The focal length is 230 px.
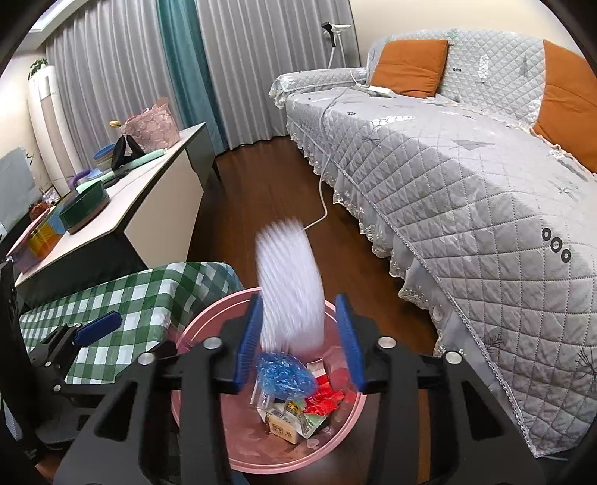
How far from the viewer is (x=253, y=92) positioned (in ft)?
5.46

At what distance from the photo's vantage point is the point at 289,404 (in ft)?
1.07

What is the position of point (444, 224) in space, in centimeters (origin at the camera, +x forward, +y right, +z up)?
(31.3, 23.5, 3.3)

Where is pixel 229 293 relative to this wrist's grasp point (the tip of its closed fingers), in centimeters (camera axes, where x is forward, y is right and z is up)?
(30.8, -13.9, -6.1)

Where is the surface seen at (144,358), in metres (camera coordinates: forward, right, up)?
(0.065, -0.058, -0.043)

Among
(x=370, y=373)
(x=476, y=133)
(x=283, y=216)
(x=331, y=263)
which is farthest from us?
(x=283, y=216)

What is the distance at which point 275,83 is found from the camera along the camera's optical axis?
1345 millimetres

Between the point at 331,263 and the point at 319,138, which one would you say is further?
the point at 319,138

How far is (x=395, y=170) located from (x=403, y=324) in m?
0.37

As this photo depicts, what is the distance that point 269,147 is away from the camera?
1821 mm

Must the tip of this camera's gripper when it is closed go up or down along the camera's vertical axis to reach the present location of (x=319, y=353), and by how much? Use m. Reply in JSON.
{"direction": "down", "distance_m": 0.145}

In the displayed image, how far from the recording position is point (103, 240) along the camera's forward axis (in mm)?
283

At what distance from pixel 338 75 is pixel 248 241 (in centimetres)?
134.1

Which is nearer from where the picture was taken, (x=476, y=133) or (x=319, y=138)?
(x=476, y=133)

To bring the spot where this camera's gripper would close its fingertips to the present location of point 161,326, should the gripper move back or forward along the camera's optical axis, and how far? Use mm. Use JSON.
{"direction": "forward", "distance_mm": 121}

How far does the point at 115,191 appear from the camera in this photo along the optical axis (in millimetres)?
457

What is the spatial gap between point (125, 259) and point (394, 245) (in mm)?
566

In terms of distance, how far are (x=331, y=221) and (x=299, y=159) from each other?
76.7 centimetres

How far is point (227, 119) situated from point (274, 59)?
70.6cm

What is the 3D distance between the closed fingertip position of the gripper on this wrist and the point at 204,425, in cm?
9.1

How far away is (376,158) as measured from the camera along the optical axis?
473 mm

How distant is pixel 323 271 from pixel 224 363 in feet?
2.10

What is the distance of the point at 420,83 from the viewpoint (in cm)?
75.8

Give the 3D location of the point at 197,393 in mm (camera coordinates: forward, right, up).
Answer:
(54, -30, -45)

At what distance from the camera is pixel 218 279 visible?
43.0 centimetres

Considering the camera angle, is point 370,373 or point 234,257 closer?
point 370,373

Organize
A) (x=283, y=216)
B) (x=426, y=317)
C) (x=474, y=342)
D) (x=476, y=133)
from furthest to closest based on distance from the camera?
(x=283, y=216) > (x=426, y=317) > (x=476, y=133) > (x=474, y=342)
